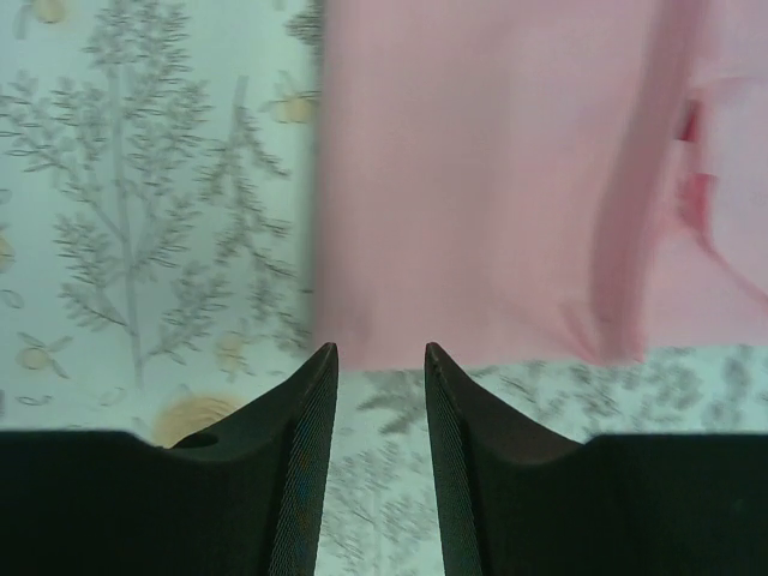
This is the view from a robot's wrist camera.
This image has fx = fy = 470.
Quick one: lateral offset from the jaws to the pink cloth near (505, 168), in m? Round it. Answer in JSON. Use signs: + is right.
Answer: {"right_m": 0.06}
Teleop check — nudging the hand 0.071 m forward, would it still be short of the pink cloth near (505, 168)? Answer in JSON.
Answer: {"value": true}
